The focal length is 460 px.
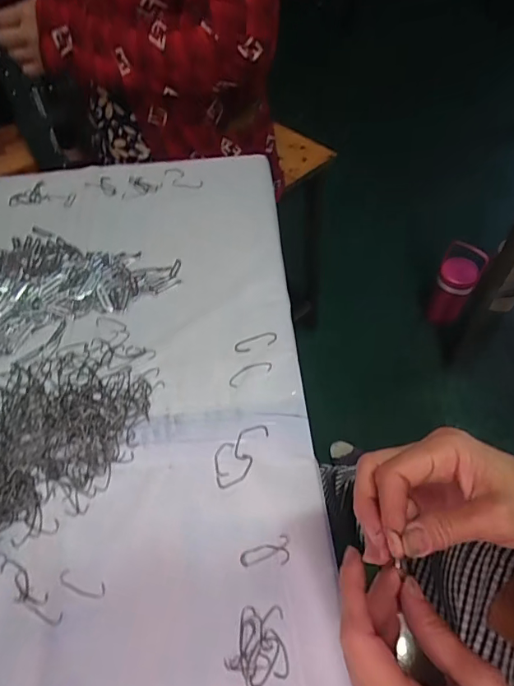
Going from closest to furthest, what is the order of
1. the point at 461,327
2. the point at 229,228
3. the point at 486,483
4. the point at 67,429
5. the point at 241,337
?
1. the point at 486,483
2. the point at 67,429
3. the point at 241,337
4. the point at 229,228
5. the point at 461,327

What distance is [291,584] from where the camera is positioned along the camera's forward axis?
1.258 ft

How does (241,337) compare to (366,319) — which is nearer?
(241,337)

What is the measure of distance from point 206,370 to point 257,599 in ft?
0.750

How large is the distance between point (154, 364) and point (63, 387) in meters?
0.098

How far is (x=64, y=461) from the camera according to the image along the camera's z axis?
449mm

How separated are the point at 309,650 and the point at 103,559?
7.32 inches

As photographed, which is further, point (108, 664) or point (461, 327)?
point (461, 327)

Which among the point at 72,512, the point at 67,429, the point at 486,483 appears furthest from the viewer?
the point at 67,429

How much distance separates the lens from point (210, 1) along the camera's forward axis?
1.845 ft

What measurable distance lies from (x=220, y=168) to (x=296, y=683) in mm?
648

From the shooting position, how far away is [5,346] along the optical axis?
0.534 metres

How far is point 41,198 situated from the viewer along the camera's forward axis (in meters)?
0.696

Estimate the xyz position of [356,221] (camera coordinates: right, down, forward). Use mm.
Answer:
(282, -344, 1311)

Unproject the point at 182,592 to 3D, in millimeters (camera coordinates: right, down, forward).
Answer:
(-61, 206, 381)

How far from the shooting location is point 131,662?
35.3 cm

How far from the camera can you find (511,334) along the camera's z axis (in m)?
1.507

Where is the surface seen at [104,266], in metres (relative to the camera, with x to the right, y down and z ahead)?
(-0.192, -0.096, 0.586)

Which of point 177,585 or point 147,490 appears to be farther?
point 147,490

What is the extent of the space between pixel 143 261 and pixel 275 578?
0.413m

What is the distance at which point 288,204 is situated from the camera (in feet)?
3.952

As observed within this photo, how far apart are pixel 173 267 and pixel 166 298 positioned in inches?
1.94

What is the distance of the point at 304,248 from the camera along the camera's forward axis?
138.1 cm
